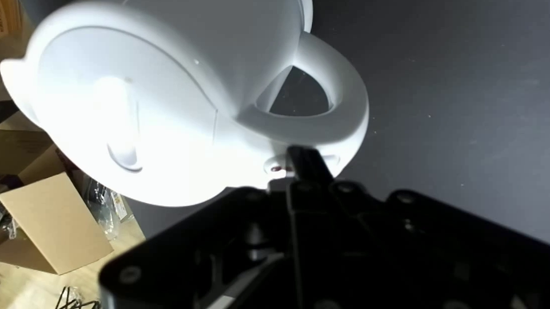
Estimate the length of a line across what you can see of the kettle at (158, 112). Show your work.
Physical size ~ 18.7 cm
Endpoints: (71, 160), (310, 30)
Size in pixels = sqrt((310 - 71)**2 + (160 - 30)**2) = 272 px
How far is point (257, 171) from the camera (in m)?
0.178
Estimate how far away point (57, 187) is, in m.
1.536
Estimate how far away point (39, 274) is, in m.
3.012
